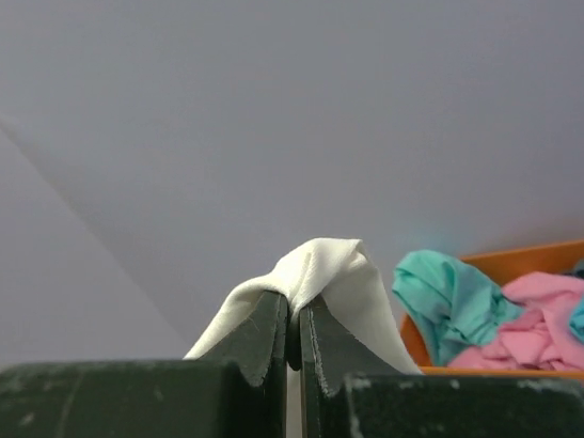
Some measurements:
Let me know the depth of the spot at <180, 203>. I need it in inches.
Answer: 36.8 in
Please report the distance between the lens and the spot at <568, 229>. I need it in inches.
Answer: 28.4 in
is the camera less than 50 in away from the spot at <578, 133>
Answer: yep
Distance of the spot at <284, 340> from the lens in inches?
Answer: 3.5 in
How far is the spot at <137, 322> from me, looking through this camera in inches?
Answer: 42.8 in
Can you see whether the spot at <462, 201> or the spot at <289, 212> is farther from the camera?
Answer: the spot at <289, 212>
